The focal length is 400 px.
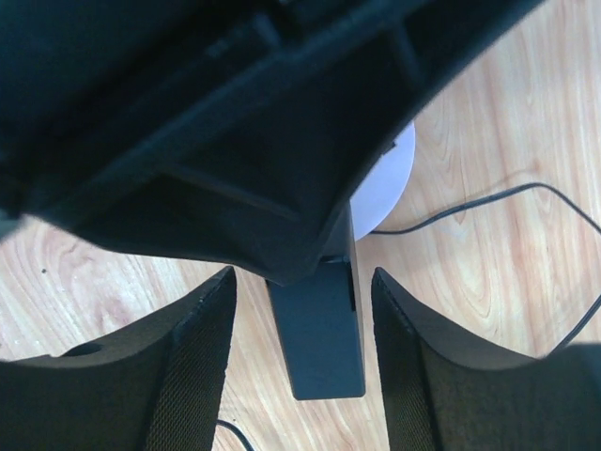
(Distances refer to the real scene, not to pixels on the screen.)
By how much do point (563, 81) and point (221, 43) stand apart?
0.23m

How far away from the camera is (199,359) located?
10.3cm

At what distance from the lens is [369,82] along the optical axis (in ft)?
0.22

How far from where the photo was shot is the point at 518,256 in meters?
0.23

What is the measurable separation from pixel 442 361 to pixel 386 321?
0.149ft

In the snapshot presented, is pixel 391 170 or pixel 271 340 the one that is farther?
pixel 271 340

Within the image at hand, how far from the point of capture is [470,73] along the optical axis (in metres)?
0.21

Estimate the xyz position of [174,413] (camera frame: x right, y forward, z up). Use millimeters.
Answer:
(-27, 86, -40)

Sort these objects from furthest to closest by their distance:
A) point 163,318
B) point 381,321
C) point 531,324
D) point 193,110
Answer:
point 531,324 → point 381,321 → point 163,318 → point 193,110

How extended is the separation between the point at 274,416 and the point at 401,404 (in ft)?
0.55

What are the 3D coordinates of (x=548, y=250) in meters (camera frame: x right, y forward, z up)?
(0.149, 0.234, -0.015)

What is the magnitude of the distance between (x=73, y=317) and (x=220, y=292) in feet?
0.43

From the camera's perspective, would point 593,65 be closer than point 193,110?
No

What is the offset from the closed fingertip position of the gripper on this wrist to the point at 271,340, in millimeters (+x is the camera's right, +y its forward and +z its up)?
(-17, 76, -45)

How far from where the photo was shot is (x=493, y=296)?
0.775ft

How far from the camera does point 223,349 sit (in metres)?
0.13

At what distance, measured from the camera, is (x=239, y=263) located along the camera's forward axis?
0.355ft

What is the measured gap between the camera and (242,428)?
23.5 cm

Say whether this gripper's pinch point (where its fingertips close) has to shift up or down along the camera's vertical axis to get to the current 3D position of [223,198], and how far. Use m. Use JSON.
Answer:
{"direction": "up", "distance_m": 0.025}

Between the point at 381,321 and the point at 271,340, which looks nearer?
the point at 381,321

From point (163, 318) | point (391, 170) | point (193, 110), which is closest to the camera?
point (193, 110)

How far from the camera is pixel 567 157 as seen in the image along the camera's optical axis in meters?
0.22

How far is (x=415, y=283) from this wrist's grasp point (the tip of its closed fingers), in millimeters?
103

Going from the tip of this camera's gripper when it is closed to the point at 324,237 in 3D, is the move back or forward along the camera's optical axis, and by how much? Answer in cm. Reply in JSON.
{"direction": "back", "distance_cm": 4.0}

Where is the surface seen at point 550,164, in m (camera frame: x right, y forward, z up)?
(0.143, 0.223, 0.035)

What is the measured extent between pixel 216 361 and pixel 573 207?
22.2 cm

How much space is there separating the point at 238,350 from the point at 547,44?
0.23 metres
